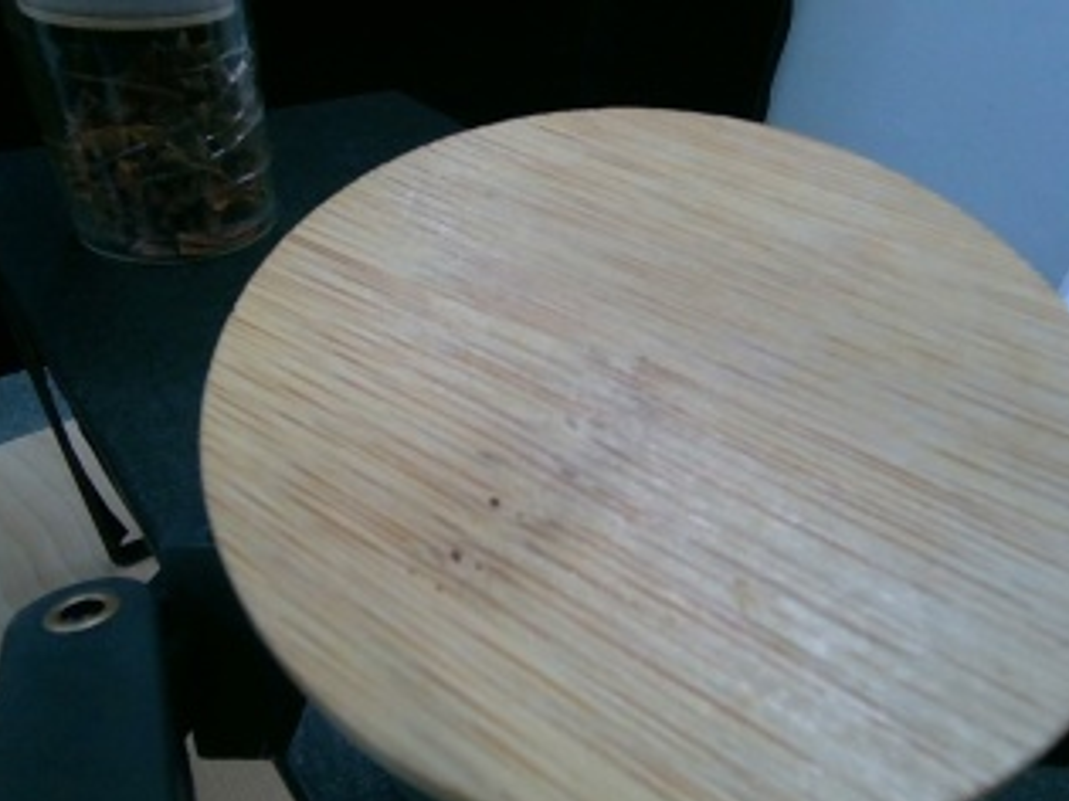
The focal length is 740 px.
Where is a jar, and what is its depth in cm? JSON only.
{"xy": [147, 103], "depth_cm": 21.0}
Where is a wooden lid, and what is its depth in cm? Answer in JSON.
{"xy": [677, 493], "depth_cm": 6.7}
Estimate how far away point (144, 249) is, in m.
0.231
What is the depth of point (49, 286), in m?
0.218
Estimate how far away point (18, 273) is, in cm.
22.2
